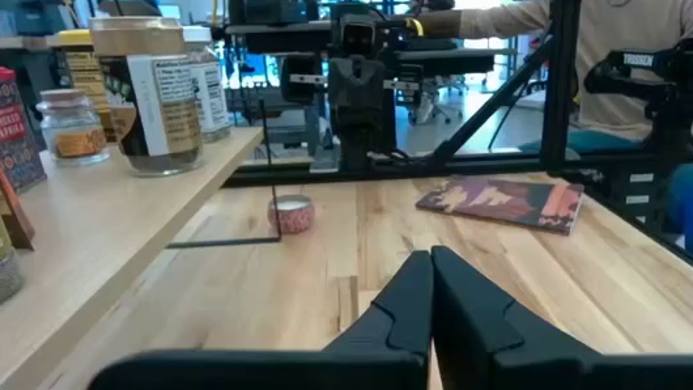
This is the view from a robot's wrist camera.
**From the camera's view, is the lid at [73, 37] to the right of my hand? Reply YES or NO.**
NO

**What lateral direction should the gripper take to retreat from the tan-lidded jar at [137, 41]?**
Right

